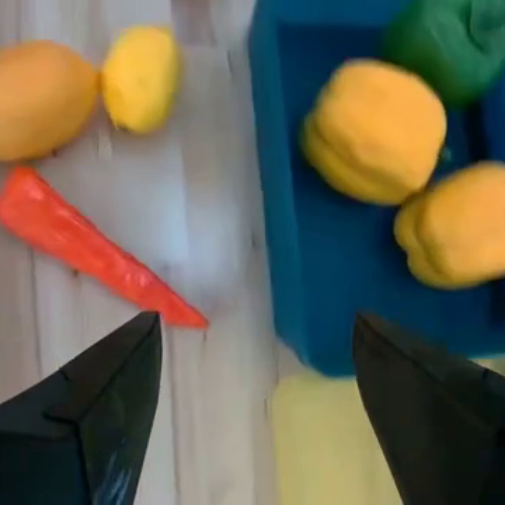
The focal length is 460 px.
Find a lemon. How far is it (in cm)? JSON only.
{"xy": [139, 77], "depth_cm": 25.9}
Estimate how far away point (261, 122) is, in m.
0.297
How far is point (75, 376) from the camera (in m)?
0.072
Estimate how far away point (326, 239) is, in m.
0.320
